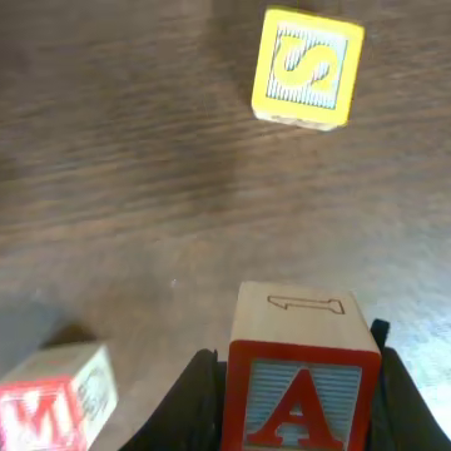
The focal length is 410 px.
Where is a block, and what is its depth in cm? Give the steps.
Location: (303, 363)
Edge pixels: (229, 365), (377, 378)
Size in the image = √((377 - 229)² + (378 - 365)²) = 149 px
Actual size ≈ 2.7 cm
Distance from the camera = focal length × actual size / size in the image = 410 × 2.7 / 149 = 7.4 cm
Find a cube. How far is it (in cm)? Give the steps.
Location: (311, 44)
Edge pixels: (259, 61), (355, 79)
Size in the image = √((355 - 259)² + (79 - 61)²) = 98 px
Actual size ≈ 2.9 cm
Distance from the camera = focal length × actual size / size in the image = 410 × 2.9 / 98 = 12.1 cm
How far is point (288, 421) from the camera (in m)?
0.073
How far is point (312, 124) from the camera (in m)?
0.138
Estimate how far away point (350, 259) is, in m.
0.164
